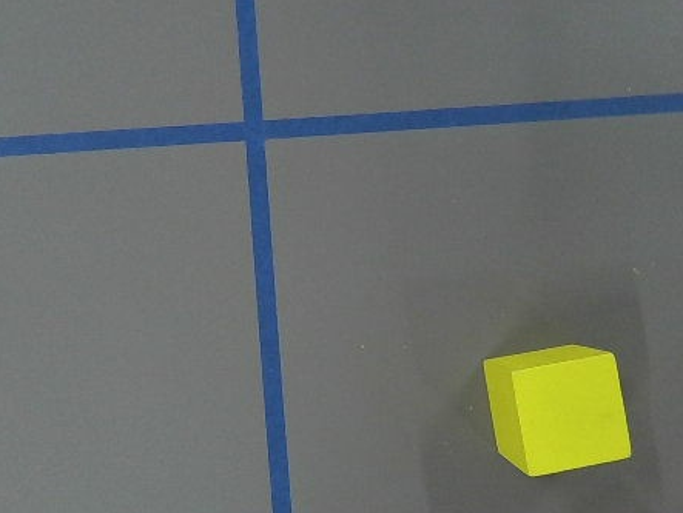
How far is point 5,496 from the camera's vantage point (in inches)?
14.18

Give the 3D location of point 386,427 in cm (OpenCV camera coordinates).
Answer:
(2.4, 9.0, 37.5)

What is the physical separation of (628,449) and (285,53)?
0.847ft

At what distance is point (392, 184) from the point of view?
1.249 feet

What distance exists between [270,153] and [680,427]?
0.263m

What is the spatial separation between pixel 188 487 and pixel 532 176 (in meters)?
0.244

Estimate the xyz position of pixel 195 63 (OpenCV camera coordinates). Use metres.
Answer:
(-0.077, -0.101, 0.377)

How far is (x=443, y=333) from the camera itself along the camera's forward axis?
0.379m

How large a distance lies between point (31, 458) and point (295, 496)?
13.8 cm

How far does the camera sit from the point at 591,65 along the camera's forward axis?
390 millimetres

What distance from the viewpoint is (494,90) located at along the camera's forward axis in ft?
1.268

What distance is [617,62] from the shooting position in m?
0.391

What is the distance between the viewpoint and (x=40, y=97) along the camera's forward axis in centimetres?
37.0

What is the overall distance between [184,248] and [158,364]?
0.062 metres

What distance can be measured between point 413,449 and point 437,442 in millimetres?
13

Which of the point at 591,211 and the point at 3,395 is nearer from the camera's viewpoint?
the point at 3,395

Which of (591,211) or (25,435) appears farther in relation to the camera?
(591,211)

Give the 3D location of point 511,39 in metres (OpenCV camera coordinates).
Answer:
(0.090, -0.115, 0.388)

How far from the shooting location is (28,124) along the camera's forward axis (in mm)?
370

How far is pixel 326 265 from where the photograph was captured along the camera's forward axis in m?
0.377
